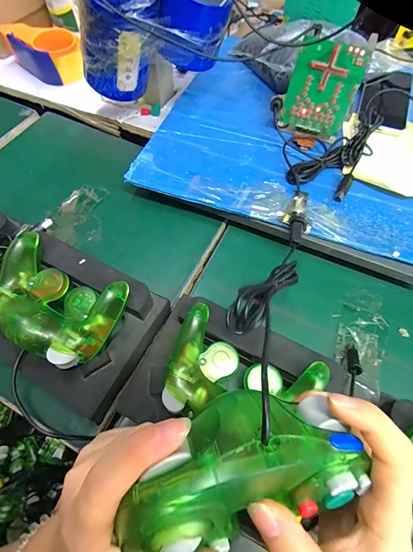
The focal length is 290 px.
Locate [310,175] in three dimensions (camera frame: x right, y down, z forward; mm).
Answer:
(142, -137, 396)

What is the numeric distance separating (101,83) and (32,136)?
0.157 meters

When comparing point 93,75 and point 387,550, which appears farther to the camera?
point 93,75

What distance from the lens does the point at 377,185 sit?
39.8cm

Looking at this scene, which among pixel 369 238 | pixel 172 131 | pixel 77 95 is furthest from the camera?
pixel 77 95

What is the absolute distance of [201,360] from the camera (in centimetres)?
27.6

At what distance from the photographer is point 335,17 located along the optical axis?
565 mm

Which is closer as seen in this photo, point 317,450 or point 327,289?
point 317,450

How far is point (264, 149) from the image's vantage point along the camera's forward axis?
436mm

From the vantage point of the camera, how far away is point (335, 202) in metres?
0.388

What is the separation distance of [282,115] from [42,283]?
15.71 inches

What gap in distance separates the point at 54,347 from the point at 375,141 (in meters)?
0.509

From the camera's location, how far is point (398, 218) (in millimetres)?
377

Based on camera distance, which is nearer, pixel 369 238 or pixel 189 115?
pixel 369 238

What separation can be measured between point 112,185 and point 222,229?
18.5cm

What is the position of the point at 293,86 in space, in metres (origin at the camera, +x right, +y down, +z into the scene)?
(0.122, -0.264, 0.405)

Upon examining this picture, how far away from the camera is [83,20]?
365 millimetres

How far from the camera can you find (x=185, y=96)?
48.9 centimetres

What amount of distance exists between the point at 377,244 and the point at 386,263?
0.085 feet

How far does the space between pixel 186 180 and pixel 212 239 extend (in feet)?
0.292

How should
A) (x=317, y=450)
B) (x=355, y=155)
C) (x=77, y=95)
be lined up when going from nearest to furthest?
(x=317, y=450) < (x=355, y=155) < (x=77, y=95)

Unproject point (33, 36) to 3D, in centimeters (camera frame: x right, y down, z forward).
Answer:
(-32.1, -44.3, 53.8)

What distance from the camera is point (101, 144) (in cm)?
47.2
